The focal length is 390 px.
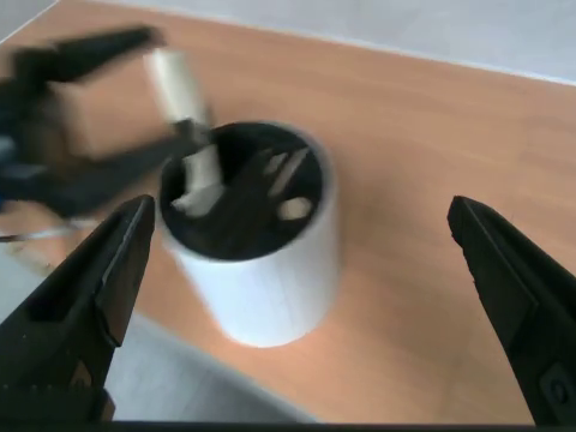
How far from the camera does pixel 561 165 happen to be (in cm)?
55.5

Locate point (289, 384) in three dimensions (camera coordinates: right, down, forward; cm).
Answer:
(0.1, 18.3, 42.7)

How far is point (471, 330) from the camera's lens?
17.25 inches

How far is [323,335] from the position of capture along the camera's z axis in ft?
1.482

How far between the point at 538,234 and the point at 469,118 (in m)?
0.214

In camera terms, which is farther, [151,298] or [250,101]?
[250,101]

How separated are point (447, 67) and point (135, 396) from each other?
114.5 centimetres

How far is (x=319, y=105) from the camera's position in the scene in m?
0.682

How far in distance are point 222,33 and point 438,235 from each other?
60.8cm

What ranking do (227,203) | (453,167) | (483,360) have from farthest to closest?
(453,167), (483,360), (227,203)

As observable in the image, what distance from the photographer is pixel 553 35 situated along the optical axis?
56.2 centimetres

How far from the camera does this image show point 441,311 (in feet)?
1.492

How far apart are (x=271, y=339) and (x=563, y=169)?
0.460 metres

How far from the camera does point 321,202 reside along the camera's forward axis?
312 mm

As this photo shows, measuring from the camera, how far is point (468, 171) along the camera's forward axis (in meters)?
0.567

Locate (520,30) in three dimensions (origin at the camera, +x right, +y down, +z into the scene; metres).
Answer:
(0.336, -0.269, 0.575)

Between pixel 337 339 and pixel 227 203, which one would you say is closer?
pixel 227 203
